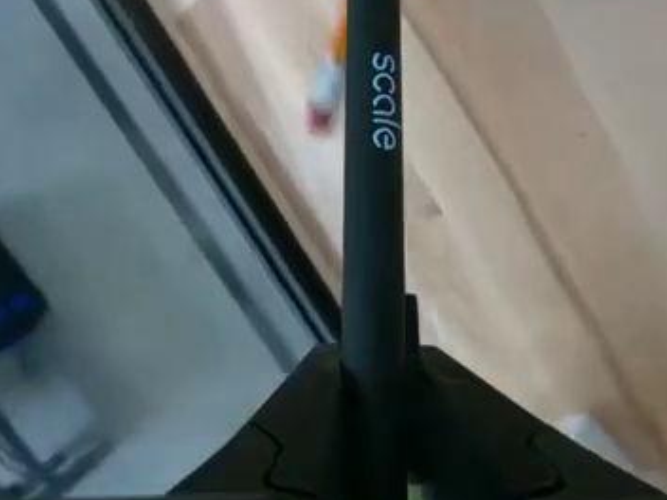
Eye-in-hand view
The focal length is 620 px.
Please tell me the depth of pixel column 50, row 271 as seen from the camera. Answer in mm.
2297
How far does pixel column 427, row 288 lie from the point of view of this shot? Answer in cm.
36.7
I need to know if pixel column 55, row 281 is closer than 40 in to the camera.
Nope
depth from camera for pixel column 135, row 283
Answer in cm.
211.0
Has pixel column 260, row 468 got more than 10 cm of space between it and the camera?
Nope
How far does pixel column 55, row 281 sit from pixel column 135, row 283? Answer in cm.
42.4
